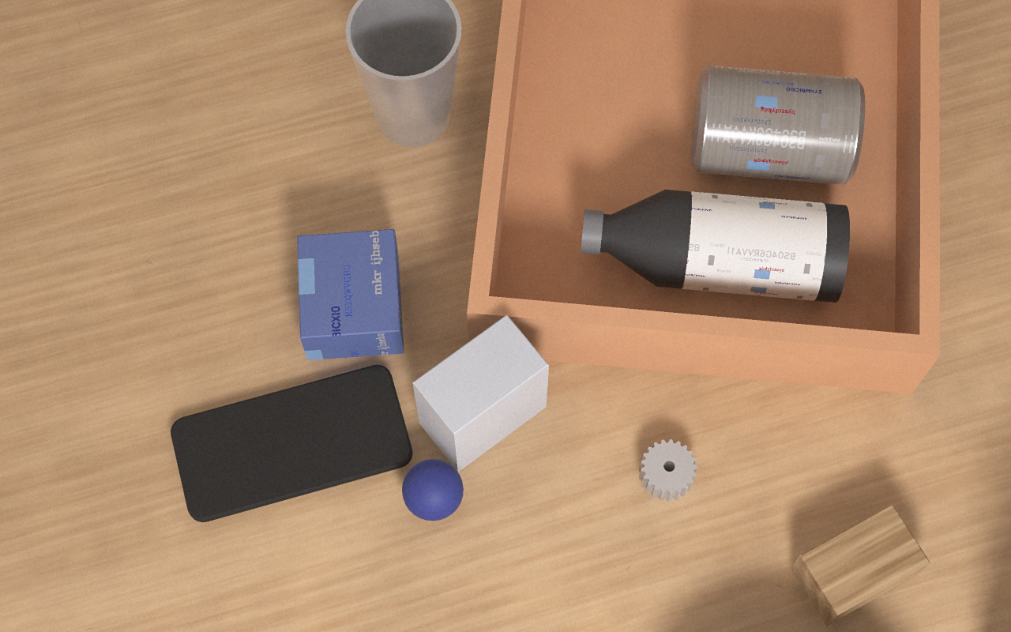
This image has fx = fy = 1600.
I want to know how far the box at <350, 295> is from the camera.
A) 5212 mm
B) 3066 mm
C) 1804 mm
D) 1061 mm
D
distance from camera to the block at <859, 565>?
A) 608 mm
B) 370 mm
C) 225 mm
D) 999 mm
D
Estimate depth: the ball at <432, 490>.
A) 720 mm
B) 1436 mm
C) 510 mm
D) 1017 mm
D
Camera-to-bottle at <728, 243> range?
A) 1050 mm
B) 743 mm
A
